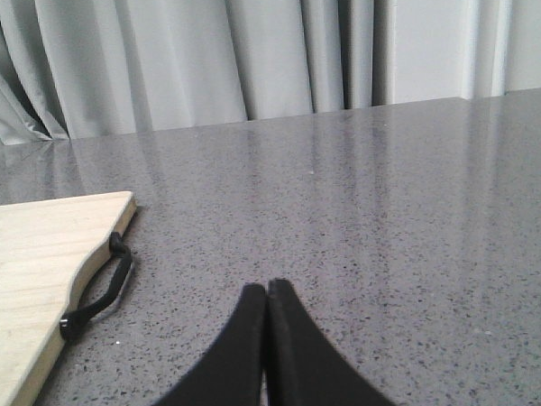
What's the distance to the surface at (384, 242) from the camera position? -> ~32.7 centimetres
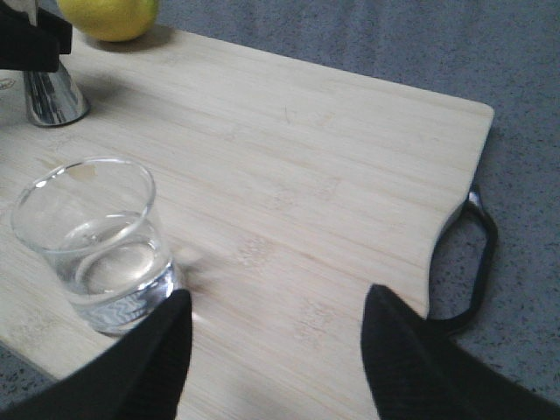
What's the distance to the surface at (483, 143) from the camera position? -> ~27.1 centimetres
